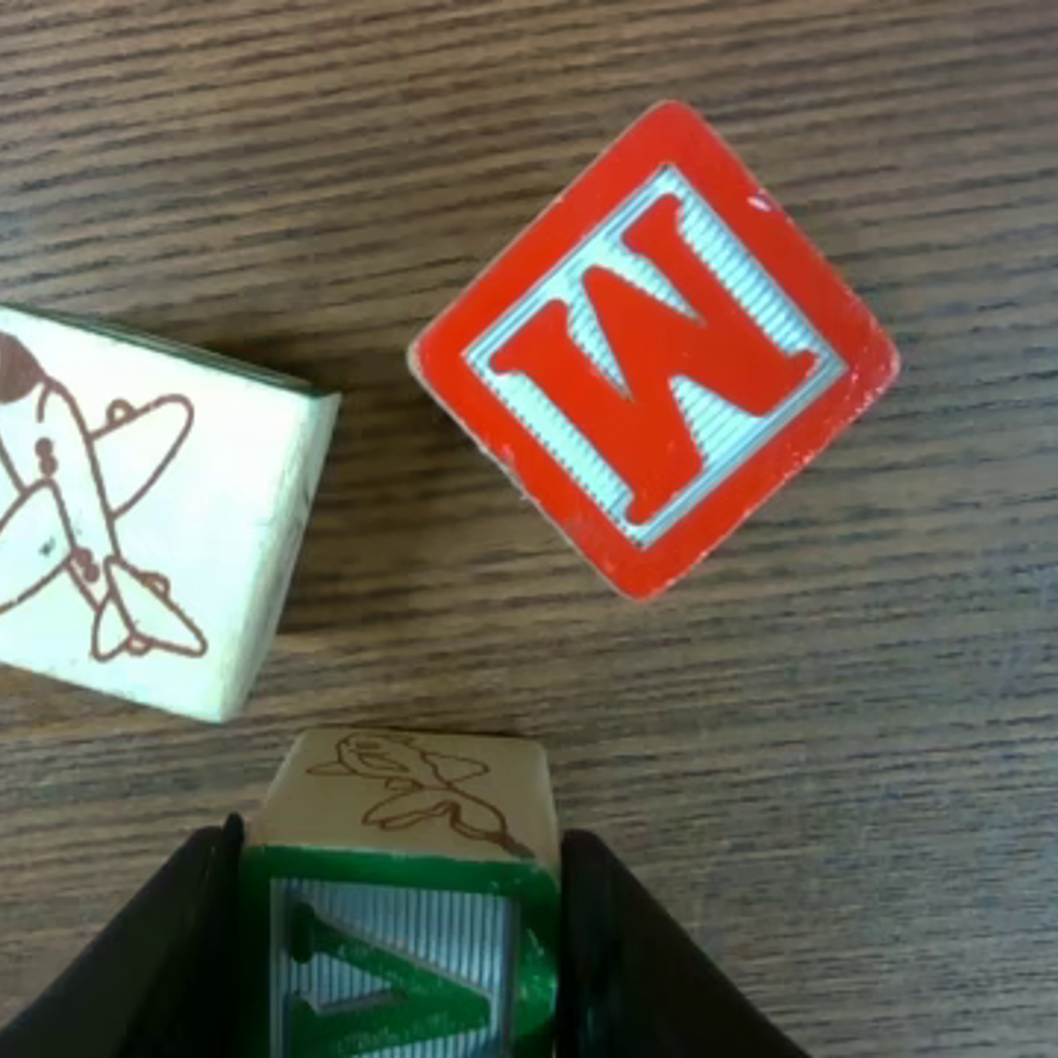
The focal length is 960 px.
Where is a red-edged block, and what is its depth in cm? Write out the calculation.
Pixel: (659, 354)
Edge pixels: (520, 483), (791, 226)
Span in pixels = √((791 − 520)² + (483 − 226)²) = 373 px
Physical span ≈ 3.0 cm
Depth = focal length × physical span / span in pixels = 960 × 3.0 / 373 = 7.7 cm
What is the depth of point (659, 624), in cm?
11.1
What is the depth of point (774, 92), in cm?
10.2
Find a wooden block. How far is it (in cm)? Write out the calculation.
Pixel: (136, 445)
Edge pixels: (70, 680), (164, 343)
Span in pixels = √((164 − 70)² + (680 − 343)²) = 350 px
Physical span ≈ 3.0 cm
Depth = focal length × physical span / span in pixels = 960 × 3.0 / 350 = 8.2 cm
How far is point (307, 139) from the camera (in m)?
0.104
